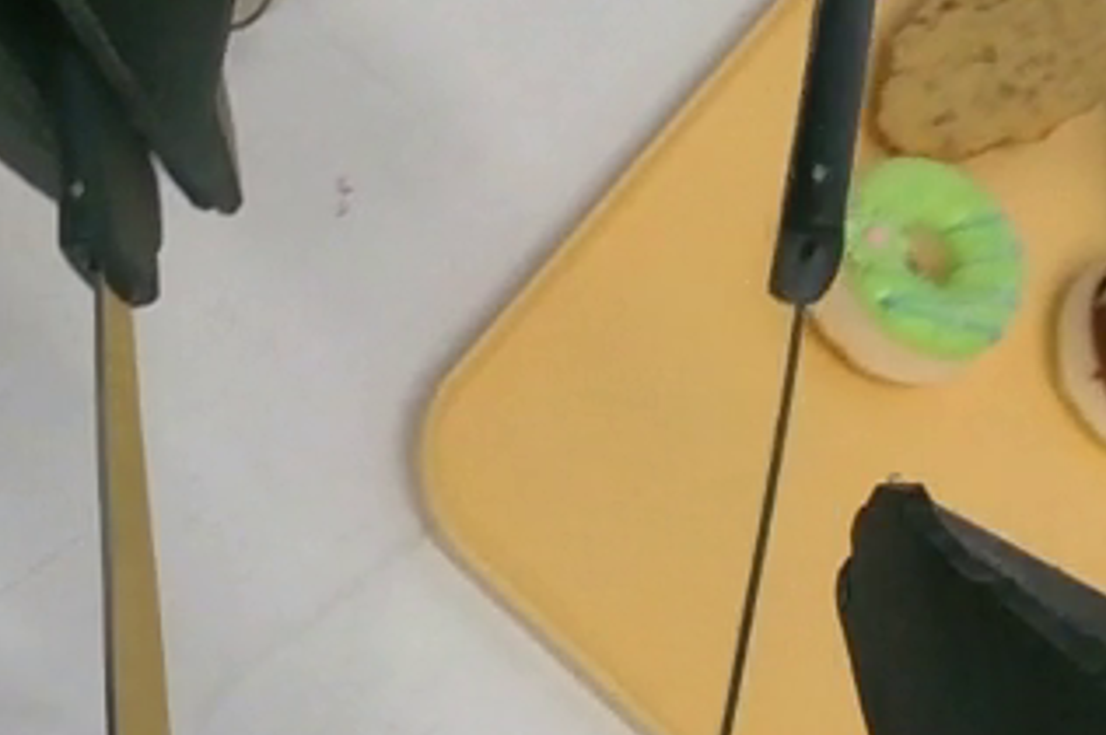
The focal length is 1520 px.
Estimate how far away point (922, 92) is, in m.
0.475
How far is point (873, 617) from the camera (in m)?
0.142
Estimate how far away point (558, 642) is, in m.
0.390
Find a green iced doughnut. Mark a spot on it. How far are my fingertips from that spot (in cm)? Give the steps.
Where the fingertips would meet: pixel (401, 527), depth ≈ 14.9 cm
Green iced doughnut: pixel (922, 299), depth ≈ 42.9 cm
Forward = object depth - fingertip depth = 42.9 - 14.9 = 28.0 cm
Right of the fingertips ≈ 14.6 cm
Down from the fingertips ≈ -3.1 cm
Distance = √(forward² + right² + down²) = √(28.0² + 14.6² + (-3.1)²) = 31.7 cm
